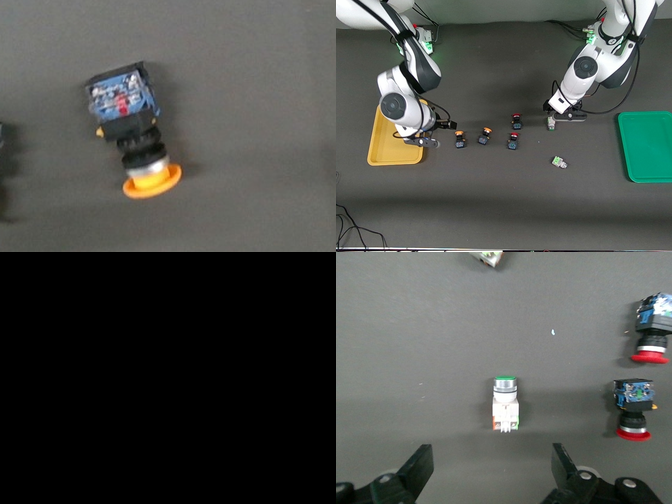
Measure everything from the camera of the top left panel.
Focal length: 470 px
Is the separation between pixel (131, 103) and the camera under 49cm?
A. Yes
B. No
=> A.
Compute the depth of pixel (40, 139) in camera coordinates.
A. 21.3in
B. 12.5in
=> B.
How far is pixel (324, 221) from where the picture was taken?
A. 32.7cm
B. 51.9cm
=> A.
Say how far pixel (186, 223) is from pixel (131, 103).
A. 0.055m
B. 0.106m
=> B.
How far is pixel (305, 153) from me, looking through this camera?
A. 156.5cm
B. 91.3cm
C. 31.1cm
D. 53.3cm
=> C.
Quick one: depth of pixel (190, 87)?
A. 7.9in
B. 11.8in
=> B.
